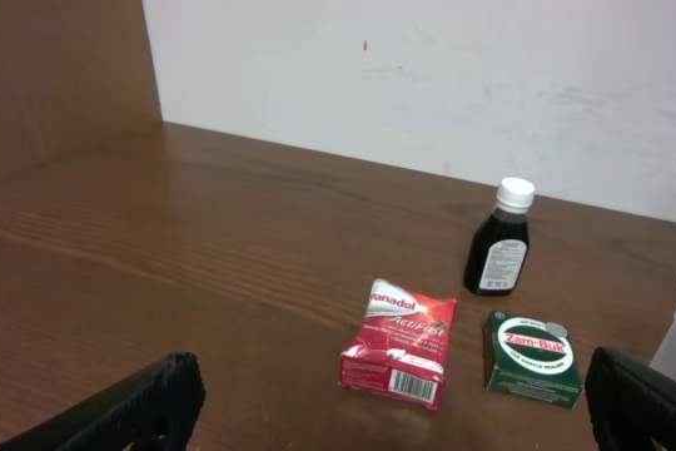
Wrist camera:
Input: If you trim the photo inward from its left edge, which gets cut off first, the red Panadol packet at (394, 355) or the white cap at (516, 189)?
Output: the red Panadol packet
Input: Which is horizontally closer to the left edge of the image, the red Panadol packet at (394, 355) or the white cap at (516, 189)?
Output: the red Panadol packet
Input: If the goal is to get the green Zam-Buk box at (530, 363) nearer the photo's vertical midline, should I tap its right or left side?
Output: right
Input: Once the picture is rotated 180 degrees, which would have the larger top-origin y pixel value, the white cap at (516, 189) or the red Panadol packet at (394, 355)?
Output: the white cap
